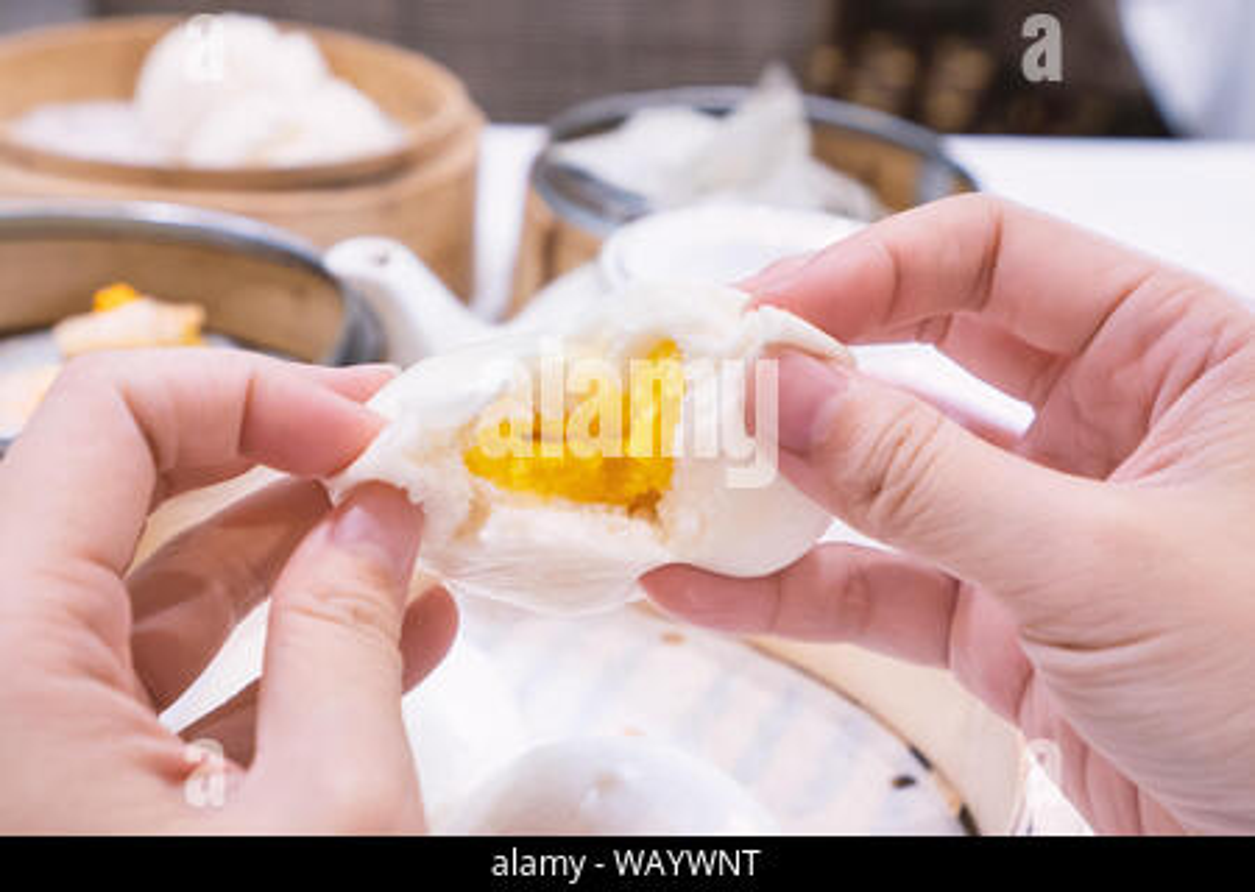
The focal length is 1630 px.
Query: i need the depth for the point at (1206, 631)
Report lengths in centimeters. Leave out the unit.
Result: 32.7
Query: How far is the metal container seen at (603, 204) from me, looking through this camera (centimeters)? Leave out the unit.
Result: 56.2
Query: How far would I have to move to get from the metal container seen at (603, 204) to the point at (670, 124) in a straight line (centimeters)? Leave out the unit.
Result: 8.3
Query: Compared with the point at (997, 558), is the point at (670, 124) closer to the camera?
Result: No.
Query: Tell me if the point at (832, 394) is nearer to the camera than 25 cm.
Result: No.
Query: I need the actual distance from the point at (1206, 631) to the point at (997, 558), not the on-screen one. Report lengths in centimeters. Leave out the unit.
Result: 4.4
